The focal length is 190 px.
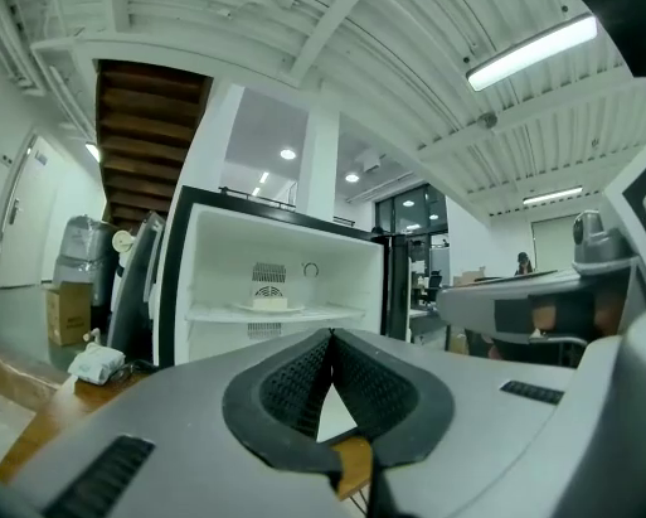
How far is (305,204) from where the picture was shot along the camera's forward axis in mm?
1404

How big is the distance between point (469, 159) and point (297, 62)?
318.9 cm

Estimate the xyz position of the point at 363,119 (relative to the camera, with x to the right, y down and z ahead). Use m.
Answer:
(0.487, -1.709, 1.950)

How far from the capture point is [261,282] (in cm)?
52.8

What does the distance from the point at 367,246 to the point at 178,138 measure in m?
2.669

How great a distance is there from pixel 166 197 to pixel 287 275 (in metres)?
2.917

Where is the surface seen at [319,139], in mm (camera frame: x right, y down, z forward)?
(-41, -1053, 1492)

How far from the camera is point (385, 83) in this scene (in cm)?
156.3

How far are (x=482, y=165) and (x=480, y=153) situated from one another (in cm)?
47.8

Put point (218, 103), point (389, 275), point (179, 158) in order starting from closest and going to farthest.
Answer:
point (389, 275), point (218, 103), point (179, 158)

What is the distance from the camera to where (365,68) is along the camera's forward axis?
140.4 centimetres

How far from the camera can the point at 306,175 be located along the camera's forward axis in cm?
148.1

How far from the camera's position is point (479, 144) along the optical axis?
2.173m

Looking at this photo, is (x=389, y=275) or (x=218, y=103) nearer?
(x=389, y=275)

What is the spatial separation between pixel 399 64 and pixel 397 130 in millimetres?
1051

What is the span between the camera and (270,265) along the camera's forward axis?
21.31 inches

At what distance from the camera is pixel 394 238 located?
1.578 feet

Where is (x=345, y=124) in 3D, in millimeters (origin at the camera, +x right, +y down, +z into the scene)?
(266, -1635, 1978)

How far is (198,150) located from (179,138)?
1086 millimetres

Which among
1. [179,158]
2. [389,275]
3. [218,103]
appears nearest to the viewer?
[389,275]

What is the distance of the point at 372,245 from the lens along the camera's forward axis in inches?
18.53

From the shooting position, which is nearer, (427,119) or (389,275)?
(389,275)
